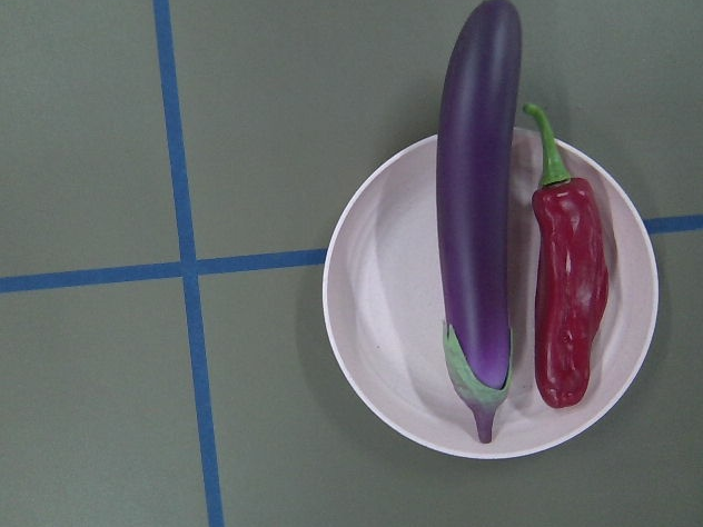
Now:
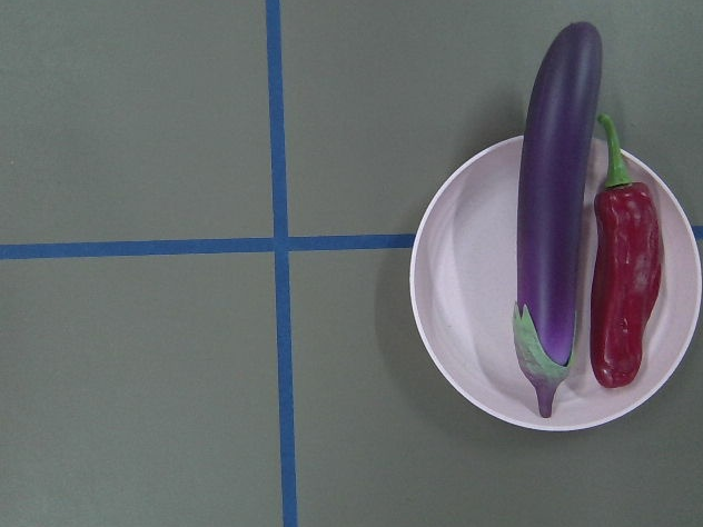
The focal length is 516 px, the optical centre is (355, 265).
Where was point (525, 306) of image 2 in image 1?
[451, 326]
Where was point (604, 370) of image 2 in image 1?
[549, 390]
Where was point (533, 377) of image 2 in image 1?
[467, 402]
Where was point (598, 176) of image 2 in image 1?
[537, 170]
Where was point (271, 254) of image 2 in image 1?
[180, 279]
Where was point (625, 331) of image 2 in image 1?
[569, 347]
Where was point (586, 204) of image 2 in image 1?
[525, 203]
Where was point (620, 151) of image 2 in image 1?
[556, 143]
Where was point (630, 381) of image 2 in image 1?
[579, 400]
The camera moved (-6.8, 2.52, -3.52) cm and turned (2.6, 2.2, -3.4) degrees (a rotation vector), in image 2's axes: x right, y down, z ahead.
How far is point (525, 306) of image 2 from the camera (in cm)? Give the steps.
Match in image 1: (451, 326)
Lens distortion: small
Corrected for the turn = (451, 326) rotated by (-2.6, -2.2, 3.4) degrees = (427, 354)
Parallax in x = 427 - 525 = -98 px
Pixels from centre = 427 - 355 = 72 px
Depth = (focal length · move right - pixels from centre · move ahead) / parallax = (516 · (-6.8) - 72 · (-3.52)) / (-98) = (-3508.8 - (-253.44)) / (-98) = -3255.36 / (-98) = 33.2 cm
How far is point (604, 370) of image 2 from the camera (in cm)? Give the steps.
Match in image 1: (549, 390)
Lens distortion: small
Corrected for the turn = (549, 390) rotated by (-2.6, -2.2, 3.4) degrees = (521, 424)
Parallax in x = 521 - 604 = -83 px
Pixels from centre = 521 - 355 = 166 px
Depth = (focal length · move right - pixels from centre · move ahead) / parallax = (516 · (-6.8) - 166 · (-3.52)) / (-83) = (-3508.8 - (-584.32)) / (-83) = -2924.48 / (-83) = 35.2 cm
